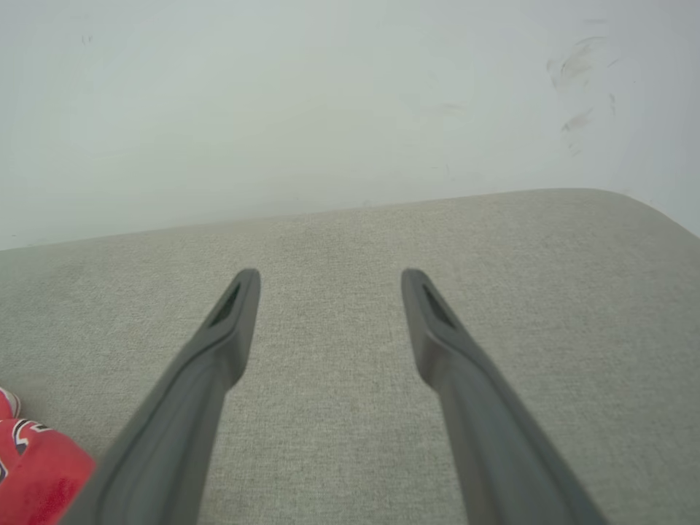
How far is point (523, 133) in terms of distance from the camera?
0.59 metres

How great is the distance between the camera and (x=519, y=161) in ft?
2.04

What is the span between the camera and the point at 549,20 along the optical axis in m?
0.50

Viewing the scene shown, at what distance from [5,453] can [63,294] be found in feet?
0.78

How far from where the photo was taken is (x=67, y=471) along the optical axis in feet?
0.51

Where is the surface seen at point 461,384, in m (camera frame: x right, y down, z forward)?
(0.022, 0.025, 0.074)

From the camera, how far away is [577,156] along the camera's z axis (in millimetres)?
617

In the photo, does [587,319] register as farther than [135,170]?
No

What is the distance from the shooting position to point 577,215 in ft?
1.30

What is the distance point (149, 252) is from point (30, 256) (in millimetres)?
216

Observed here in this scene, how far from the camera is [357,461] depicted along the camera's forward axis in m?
0.20

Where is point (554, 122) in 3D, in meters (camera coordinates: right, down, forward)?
(0.329, -0.227, 0.585)

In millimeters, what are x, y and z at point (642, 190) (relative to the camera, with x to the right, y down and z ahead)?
(522, -129, 652)

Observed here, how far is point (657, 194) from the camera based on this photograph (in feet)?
2.15

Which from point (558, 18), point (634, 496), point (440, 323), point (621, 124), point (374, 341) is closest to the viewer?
point (440, 323)

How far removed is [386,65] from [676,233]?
418 mm

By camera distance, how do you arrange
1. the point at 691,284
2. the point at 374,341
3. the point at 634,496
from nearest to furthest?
the point at 634,496 < the point at 374,341 < the point at 691,284

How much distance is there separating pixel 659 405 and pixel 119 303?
43.0 cm

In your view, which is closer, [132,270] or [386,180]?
[132,270]

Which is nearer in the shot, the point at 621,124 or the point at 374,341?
the point at 374,341

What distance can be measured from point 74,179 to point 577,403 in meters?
0.81

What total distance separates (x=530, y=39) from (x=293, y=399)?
1.911 ft

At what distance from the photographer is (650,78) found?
54.6 cm
